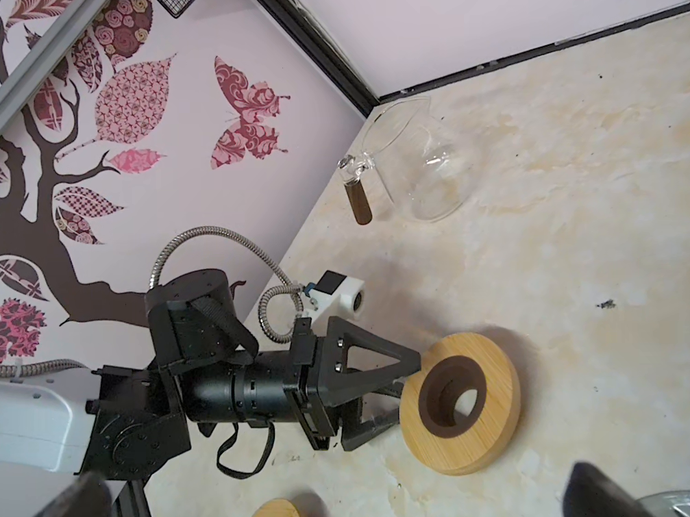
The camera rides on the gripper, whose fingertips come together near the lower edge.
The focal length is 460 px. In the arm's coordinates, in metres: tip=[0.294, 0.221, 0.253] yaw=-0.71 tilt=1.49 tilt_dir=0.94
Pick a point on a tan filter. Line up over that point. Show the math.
Tan filter: at (452, 442)
Spot straight below the gripper: below the picture
Offset right in the picture ≈ -0.074 m
Offset up in the picture ≈ 0.143 m
Picture right, in the arm's axes = (cos(yaw), sin(yaw)) = (cos(-0.71), sin(-0.71)) = (0.758, -0.652)
Picture up, in the arm's axes = (-sin(yaw), cos(yaw)) = (0.652, 0.758)
Move = offset right * picture right + offset up * picture up = -0.074 * (0.758, -0.652) + 0.143 * (0.652, 0.758) = (0.037, 0.157) m
Goal = tip + move = (0.294, 0.221) + (0.037, 0.157) = (0.331, 0.378) m
Distance to move = sqrt(0.037^2 + 0.157^2) = 0.161 m
Lined up to begin with (within 0.02 m)? 0.161 >= 0.02, so no
